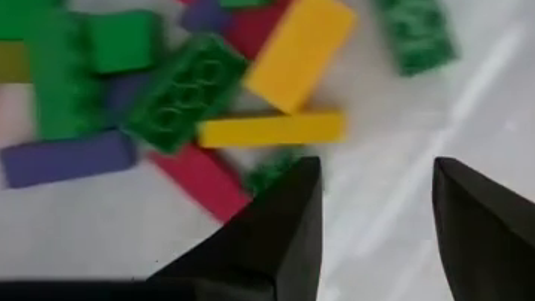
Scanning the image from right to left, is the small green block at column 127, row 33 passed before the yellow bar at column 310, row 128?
no
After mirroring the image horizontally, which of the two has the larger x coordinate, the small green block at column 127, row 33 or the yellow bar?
the small green block
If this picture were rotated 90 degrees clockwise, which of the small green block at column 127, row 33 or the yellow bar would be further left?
the yellow bar
